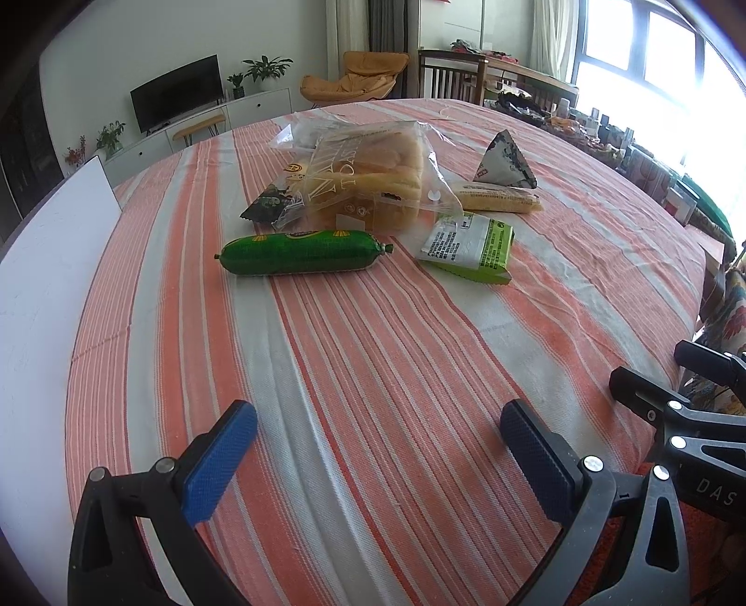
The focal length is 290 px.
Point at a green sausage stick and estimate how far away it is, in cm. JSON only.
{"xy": [309, 251], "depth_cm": 14.5}
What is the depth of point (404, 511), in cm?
8.7
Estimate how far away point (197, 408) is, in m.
0.110
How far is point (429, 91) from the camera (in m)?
1.747
